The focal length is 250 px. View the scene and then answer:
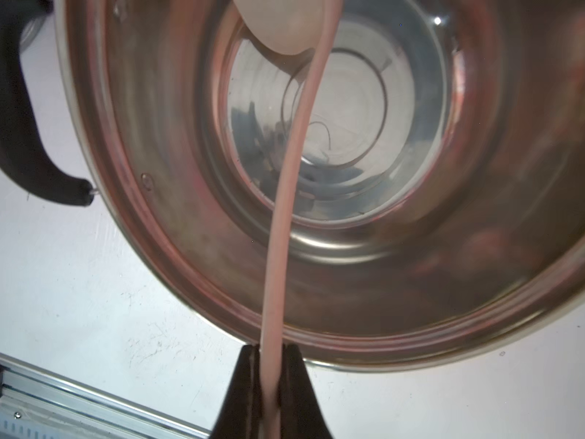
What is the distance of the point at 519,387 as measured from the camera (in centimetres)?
29.4

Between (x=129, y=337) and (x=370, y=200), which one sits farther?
(x=129, y=337)

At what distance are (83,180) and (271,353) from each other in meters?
0.114

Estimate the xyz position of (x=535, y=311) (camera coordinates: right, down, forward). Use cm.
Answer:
(11.7, 4.2, 12.9)

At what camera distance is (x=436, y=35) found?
0.185m

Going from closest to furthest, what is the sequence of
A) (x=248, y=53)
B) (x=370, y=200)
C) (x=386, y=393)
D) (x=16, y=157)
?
(x=16, y=157) < (x=248, y=53) < (x=370, y=200) < (x=386, y=393)

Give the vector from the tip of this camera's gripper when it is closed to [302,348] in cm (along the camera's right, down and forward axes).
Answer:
(1.1, 1.0, 3.0)

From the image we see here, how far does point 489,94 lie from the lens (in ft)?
0.595

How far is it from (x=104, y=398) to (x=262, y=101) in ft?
1.289

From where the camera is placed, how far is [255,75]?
20.0cm

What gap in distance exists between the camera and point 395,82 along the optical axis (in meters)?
0.203

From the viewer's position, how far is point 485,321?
0.439 feet

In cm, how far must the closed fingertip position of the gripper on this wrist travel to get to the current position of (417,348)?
8.1

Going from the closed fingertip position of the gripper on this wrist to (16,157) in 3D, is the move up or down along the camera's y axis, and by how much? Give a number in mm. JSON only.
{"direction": "up", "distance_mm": 76}

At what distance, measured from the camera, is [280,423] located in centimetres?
6.5

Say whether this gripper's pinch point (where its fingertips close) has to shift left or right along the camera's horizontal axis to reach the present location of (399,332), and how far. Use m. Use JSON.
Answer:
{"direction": "right", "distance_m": 0.064}

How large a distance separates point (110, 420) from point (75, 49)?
0.414 metres

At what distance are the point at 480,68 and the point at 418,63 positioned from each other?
4.0cm

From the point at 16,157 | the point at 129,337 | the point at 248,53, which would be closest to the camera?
the point at 16,157

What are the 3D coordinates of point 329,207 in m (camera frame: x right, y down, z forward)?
(0.033, -0.011, 0.230)

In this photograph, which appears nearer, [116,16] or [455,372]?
[116,16]

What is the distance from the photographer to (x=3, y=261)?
0.814 feet

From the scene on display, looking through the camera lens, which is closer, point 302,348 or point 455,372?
point 302,348

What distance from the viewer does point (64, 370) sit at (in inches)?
11.41

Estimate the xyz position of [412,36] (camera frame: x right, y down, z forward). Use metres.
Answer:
(0.089, -0.127, 0.190)

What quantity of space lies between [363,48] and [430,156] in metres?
0.098

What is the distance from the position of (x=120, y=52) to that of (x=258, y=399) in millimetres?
163
